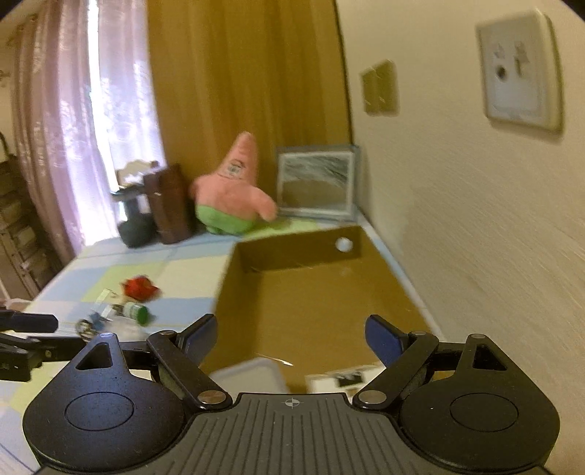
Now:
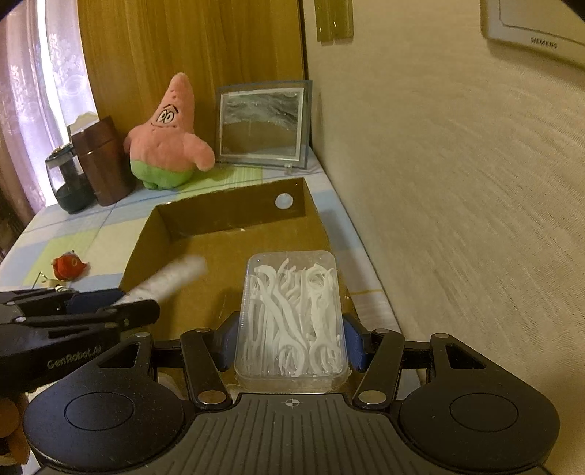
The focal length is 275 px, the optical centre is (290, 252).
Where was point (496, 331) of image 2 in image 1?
[512, 301]
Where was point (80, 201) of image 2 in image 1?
[141, 237]
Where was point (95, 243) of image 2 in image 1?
[163, 273]
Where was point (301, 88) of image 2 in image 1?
[351, 153]
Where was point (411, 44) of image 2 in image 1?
[442, 119]
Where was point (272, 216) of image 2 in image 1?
[333, 257]
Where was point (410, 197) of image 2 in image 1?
[446, 230]
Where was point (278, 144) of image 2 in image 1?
[330, 200]
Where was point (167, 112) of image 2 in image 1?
[233, 166]
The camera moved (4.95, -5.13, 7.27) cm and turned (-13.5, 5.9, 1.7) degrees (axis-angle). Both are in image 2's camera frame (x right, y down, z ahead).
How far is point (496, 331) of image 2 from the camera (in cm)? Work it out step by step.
Same point in image 1: (512, 301)
Lens distortion: too large to triangulate
Depth by eye ≈ 11.6 cm
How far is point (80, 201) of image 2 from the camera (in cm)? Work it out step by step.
Same point in image 1: (141, 237)
Lens distortion: too large to triangulate
Depth by eye ≈ 52.0 cm
